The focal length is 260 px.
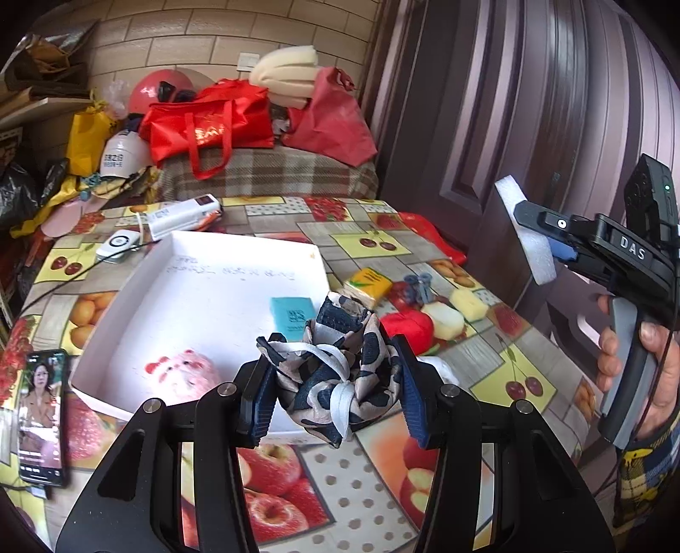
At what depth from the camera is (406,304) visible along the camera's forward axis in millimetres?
395

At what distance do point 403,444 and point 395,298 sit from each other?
238 mm

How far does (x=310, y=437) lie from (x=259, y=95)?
81.3 centimetres

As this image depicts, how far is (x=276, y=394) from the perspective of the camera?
8.8 cm

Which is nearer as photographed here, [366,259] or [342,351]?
[342,351]

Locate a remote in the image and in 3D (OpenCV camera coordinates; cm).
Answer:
(116,244), at (-37.5, -5.8, 32.8)

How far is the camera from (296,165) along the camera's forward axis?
0.75 meters

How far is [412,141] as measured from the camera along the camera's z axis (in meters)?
0.85

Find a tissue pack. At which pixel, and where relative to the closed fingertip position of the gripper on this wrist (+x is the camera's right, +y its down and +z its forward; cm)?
[367,285], offset (4.4, -2.6, 23.7)

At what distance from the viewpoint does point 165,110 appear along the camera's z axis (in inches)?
19.73

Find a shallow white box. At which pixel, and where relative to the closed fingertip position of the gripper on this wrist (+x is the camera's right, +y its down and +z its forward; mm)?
(127, 306), offset (-242, -2, 101)

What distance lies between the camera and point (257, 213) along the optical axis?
56.0cm

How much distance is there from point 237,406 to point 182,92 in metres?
0.92

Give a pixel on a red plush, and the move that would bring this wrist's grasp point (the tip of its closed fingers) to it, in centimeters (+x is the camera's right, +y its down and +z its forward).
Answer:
(404, 325), offset (7.2, 1.5, 14.0)

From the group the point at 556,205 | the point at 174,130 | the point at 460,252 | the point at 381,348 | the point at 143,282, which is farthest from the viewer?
the point at 460,252

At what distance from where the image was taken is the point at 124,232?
0.36 m

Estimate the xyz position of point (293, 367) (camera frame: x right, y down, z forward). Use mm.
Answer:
(-15, 31, 86)

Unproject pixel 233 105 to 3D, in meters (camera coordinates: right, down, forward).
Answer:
(-0.287, -0.483, 0.575)

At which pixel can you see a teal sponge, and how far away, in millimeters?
[293,317], 274 millimeters

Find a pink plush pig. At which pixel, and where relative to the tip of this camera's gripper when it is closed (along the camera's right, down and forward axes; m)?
(186, 374), offset (-0.115, 0.039, 0.038)

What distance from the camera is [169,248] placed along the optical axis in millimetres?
348

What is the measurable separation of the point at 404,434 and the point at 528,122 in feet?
2.79

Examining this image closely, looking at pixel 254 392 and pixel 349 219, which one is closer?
pixel 254 392
